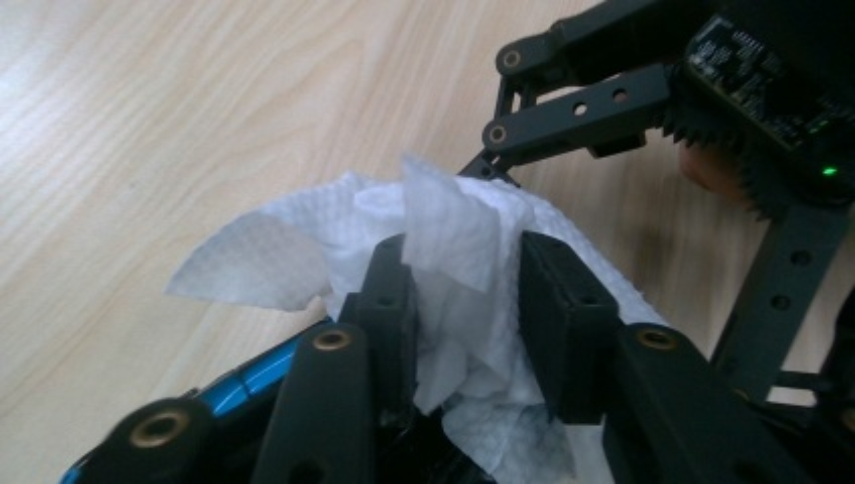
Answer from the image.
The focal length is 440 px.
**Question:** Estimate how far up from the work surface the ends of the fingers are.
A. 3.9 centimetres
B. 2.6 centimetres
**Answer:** A.

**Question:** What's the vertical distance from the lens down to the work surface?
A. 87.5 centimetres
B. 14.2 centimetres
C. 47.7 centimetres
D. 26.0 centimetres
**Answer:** B.

